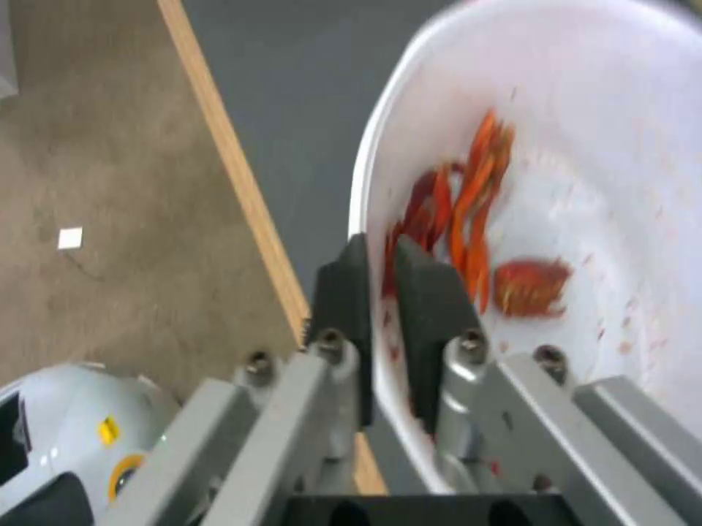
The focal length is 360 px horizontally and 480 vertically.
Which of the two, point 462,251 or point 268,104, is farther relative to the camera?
point 268,104

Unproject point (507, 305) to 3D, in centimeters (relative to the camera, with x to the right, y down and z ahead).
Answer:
(9.3, 2.1, 21.3)

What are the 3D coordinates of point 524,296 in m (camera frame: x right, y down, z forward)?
(0.103, 0.017, 0.211)

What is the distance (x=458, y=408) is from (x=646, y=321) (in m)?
0.188

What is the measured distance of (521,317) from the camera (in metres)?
0.215

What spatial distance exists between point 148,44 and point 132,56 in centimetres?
5.9

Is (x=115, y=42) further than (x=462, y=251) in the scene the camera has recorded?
Yes

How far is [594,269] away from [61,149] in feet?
4.585

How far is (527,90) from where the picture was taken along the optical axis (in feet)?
0.694

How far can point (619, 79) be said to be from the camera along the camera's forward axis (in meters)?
0.203

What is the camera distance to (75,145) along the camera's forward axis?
1.101m

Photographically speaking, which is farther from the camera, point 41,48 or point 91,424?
point 41,48

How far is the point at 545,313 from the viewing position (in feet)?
0.704

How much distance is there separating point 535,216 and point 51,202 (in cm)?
132.2

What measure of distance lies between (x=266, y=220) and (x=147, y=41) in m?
1.239

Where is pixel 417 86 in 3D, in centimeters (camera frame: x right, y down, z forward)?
(3.2, -6.3, 17.4)

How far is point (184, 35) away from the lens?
0.292 meters

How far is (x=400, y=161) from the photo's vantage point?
0.185m

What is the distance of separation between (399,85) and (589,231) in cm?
14.7

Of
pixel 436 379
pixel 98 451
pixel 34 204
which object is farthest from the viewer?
pixel 34 204

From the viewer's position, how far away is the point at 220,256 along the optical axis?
3.447ft

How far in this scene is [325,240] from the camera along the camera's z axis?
0.837 feet

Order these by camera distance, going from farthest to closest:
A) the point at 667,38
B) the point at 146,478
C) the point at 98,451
the point at 98,451
the point at 667,38
the point at 146,478
